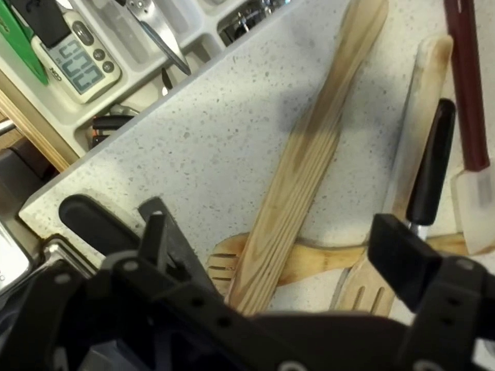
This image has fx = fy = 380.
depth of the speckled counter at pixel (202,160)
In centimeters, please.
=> 31.0cm
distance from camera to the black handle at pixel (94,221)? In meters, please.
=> 0.295m
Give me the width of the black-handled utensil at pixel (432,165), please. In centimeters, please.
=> 2.2cm
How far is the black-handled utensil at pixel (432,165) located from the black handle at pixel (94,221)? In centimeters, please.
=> 29.2cm
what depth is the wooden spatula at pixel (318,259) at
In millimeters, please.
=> 358mm
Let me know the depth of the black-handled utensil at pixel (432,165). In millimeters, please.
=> 330mm
